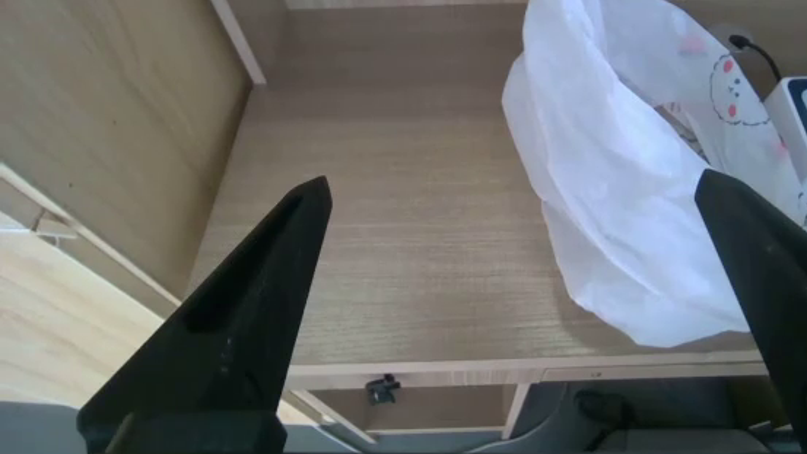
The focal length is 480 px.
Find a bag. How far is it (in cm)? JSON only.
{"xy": [628, 189], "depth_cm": 35.7}
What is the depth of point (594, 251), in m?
0.372
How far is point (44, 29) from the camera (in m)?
0.314
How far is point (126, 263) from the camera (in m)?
0.399
